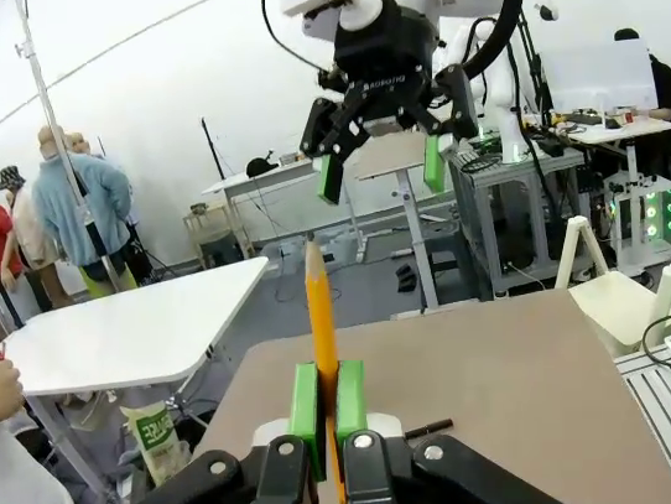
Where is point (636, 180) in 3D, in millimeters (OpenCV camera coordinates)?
(1679, -418, 2095)

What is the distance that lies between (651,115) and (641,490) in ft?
8.27

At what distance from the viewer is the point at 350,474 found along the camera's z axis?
9.8 centimetres

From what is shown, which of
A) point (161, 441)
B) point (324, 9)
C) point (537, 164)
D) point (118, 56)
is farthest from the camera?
point (118, 56)

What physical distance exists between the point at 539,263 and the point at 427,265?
0.63 meters

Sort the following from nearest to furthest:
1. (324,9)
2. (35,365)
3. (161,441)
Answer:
1. (324,9)
2. (35,365)
3. (161,441)

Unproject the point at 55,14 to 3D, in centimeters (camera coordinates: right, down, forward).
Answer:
(-298.7, -260.4, 368.6)

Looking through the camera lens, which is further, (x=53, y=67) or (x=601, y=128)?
(x=53, y=67)

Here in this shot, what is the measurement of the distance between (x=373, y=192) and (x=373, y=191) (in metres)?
0.01

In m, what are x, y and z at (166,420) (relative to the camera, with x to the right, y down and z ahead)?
(-0.679, 0.672, 1.631)

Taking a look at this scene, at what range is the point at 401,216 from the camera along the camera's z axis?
4327mm

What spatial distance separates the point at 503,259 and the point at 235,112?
9.276 ft

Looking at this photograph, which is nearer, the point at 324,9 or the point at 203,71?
the point at 324,9

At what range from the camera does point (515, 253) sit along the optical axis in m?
2.48

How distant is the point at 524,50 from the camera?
2.46 metres

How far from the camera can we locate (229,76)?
3924 mm

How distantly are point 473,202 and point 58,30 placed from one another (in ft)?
14.68

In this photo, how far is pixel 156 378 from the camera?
837 millimetres

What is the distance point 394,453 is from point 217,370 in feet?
8.82

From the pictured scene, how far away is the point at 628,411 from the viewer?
432 millimetres

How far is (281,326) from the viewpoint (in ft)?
9.89

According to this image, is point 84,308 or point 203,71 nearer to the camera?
point 84,308

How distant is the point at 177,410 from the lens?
200.8 centimetres
